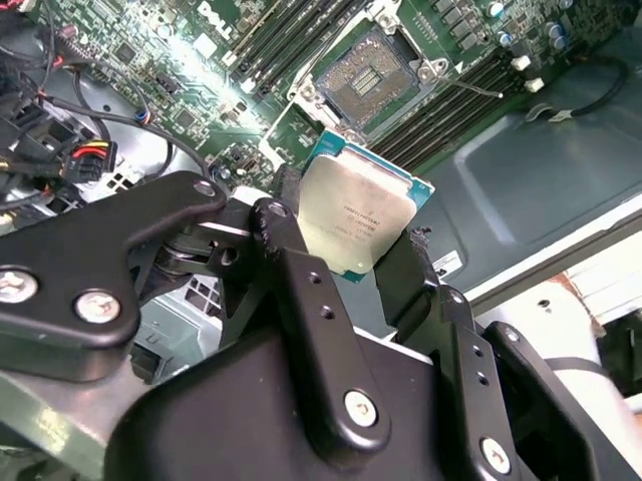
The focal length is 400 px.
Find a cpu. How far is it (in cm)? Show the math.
Location: (361, 214)
Endpoints: (300, 183), (398, 237)
Size in the image = √((398 - 300)² + (237 - 183)²) = 112 px
Actual size ≈ 4.1 cm
Depth = focal length · actual size / size in the image = 400 · 4.1 / 112 = 14.6 cm
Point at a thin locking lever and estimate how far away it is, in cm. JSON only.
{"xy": [476, 90], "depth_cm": 28.9}
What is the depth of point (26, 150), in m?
0.244
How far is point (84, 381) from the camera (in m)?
0.060
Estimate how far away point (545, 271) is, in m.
0.197
